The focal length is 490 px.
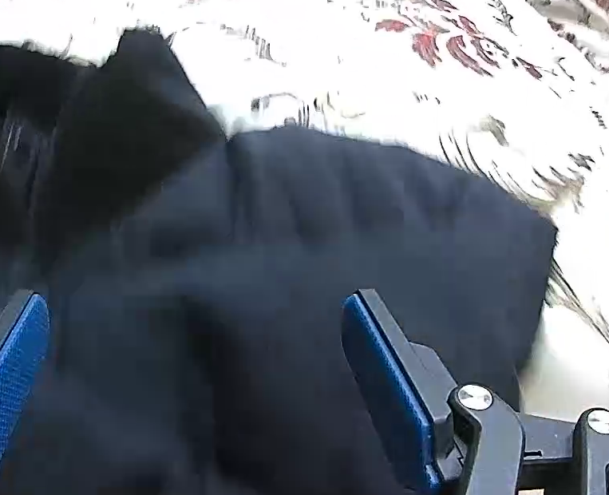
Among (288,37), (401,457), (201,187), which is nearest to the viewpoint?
(401,457)

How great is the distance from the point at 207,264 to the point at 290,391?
6.3 centimetres

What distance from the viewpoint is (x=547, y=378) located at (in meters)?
0.20

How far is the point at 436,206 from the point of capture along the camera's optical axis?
187 millimetres

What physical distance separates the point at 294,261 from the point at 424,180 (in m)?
0.06

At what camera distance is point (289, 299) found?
170 mm

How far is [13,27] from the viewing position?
1.112 ft

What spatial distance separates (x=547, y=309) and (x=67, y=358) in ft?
0.70

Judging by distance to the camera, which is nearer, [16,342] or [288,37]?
[16,342]

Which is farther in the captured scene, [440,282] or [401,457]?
[440,282]

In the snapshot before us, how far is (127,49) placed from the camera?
219mm

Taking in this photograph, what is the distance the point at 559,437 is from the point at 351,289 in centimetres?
9.7

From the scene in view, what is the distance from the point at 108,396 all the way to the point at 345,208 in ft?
0.37

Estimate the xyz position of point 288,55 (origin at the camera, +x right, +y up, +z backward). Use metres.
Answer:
(-0.008, 0.127, -0.313)

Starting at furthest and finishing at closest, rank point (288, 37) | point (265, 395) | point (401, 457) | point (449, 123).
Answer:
1. point (288, 37)
2. point (449, 123)
3. point (265, 395)
4. point (401, 457)

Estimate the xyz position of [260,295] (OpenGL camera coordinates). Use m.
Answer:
(-0.015, -0.017, -0.173)

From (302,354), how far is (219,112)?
193mm

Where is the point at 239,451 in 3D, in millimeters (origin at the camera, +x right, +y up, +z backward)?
(-17, -65, -147)

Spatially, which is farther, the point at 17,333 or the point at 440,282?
the point at 440,282

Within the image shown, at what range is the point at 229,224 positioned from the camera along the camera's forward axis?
0.21 m

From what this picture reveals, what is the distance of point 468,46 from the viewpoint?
33.4 centimetres

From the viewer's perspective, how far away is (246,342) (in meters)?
0.16

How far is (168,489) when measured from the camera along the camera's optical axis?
145 mm
